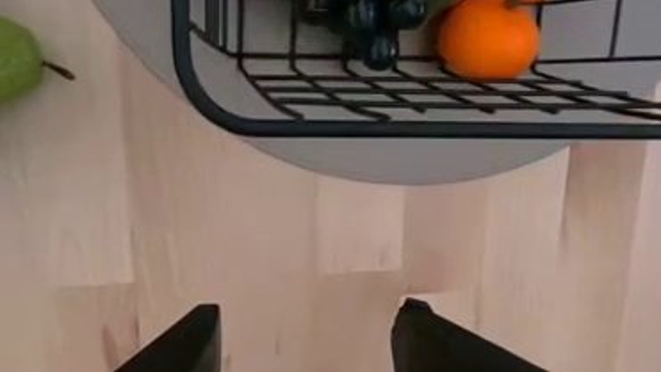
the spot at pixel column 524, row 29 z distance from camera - 10.9 inches.
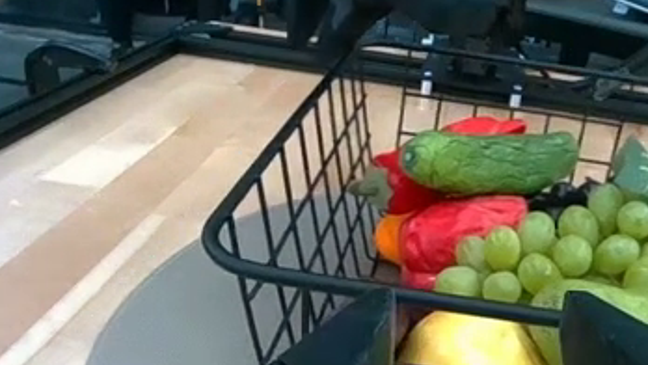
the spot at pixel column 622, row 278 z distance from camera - 10.4 inches.
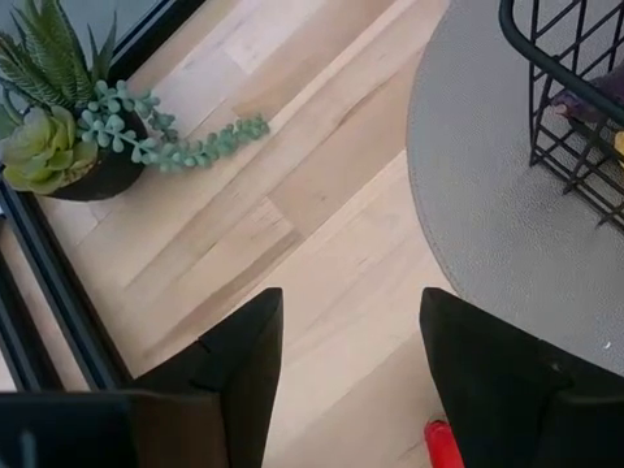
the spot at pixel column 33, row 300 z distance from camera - 13.5 inches.
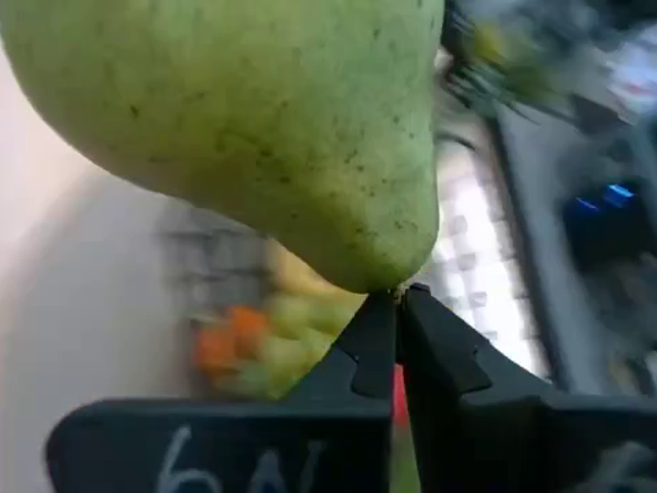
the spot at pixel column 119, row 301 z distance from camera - 9.9 inches.
